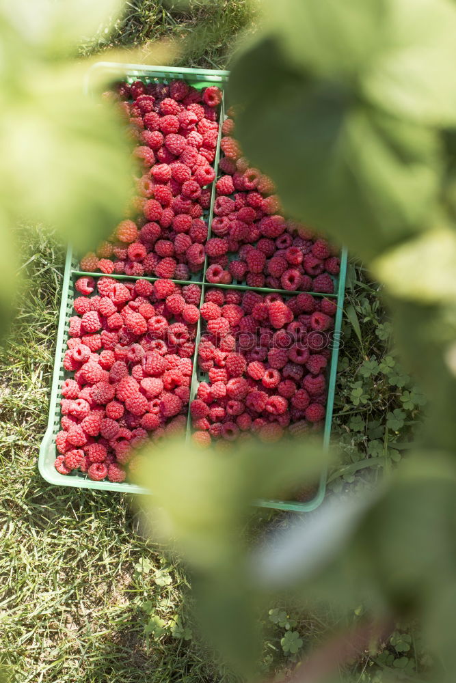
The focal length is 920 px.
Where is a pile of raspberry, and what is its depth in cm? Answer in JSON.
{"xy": [124, 372], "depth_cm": 88.8}
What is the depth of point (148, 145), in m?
0.907
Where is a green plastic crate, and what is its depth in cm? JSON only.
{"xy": [195, 376], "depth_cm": 88.6}
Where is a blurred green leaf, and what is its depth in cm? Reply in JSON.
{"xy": [334, 152], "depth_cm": 35.5}
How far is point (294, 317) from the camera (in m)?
0.877
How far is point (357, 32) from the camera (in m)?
0.338
